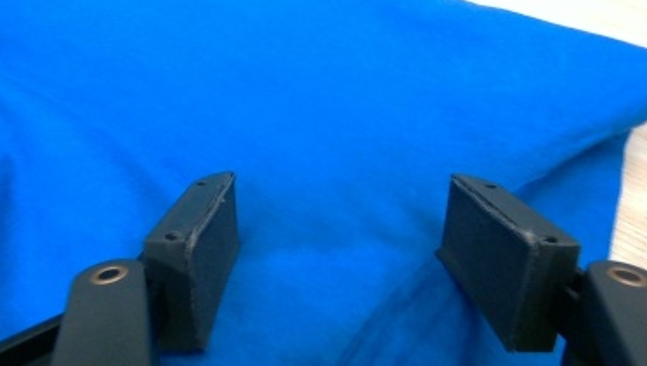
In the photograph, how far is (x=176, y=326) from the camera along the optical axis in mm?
68

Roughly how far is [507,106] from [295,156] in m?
0.078

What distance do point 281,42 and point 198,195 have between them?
0.301 feet

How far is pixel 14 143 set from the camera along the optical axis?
10.5 centimetres

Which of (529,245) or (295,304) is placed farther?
(295,304)

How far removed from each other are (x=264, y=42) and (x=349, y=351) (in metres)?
0.118

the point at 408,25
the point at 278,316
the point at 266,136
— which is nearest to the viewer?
the point at 278,316

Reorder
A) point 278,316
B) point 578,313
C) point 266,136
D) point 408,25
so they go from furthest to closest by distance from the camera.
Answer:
point 408,25 → point 266,136 → point 278,316 → point 578,313

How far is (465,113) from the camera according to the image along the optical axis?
0.127m

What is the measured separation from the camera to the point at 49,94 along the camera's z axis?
0.121m

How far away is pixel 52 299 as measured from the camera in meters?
0.084

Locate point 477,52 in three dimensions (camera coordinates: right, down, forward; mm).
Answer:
(60, -51, 148)

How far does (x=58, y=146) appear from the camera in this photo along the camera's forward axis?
105mm

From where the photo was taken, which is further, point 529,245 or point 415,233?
point 415,233

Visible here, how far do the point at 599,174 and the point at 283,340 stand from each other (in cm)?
11.6

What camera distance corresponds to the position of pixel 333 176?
0.348 feet

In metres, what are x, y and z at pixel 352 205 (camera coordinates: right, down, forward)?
(0.008, 0.006, 0.101)

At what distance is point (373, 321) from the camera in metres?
0.085

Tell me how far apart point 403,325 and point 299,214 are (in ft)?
0.119

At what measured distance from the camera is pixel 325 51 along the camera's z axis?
0.486ft

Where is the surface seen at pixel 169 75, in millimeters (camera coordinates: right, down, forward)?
(-55, -39, 132)

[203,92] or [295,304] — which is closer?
[295,304]

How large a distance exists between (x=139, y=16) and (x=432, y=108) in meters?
0.124
